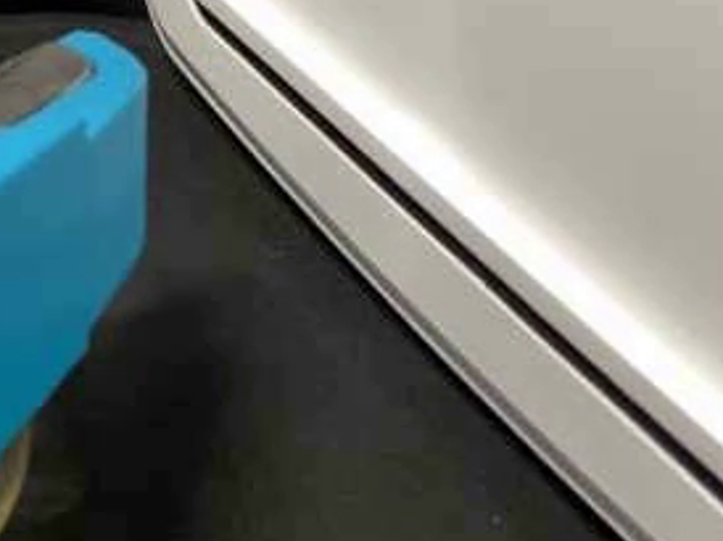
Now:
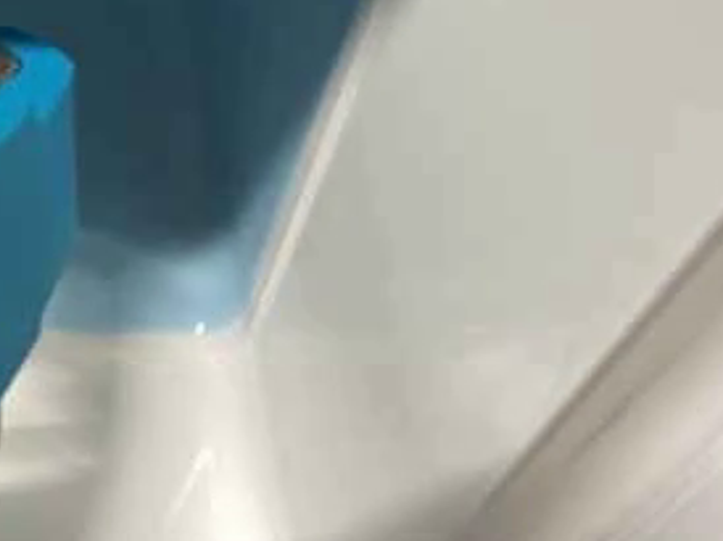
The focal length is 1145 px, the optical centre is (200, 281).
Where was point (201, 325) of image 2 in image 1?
out of view
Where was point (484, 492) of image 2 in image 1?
out of view
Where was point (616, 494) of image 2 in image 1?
out of view
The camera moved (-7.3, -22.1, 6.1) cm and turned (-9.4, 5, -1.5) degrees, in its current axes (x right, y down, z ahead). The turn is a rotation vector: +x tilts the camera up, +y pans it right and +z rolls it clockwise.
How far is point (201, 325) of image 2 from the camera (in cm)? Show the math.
In image 1: out of view, so can't triangulate
Depth ≈ 25.8 cm
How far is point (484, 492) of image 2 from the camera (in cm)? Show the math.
In image 1: out of view, so can't triangulate
Depth ≈ 14.8 cm
